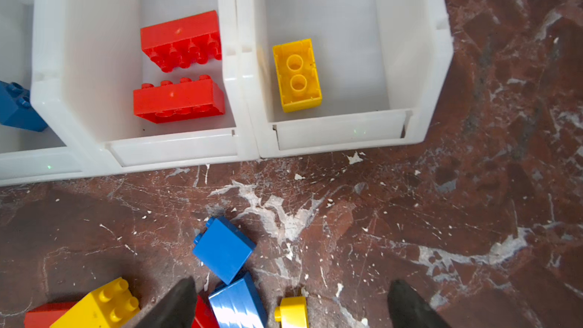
If the image is given a quarter turn counterclockwise, would the blue lego at <6, 98> end up above or below the blue brick at <236, 305>?
[a] below
[b] above
Answer: a
Suppose I flip the picture like a mirror. Where does the blue brick at <236, 305> land relative to the yellow lego at <108, 307>: left or right?
[a] left
[b] right
Answer: a
If we cropped this photo down to only its left half, would the yellow lego at <108, 307> still be in it?
[a] yes
[b] no
Answer: a
If the photo were flipped vertically, which side would the blue lego at <6, 98> be on, right or left?
[a] right
[b] left
Answer: b
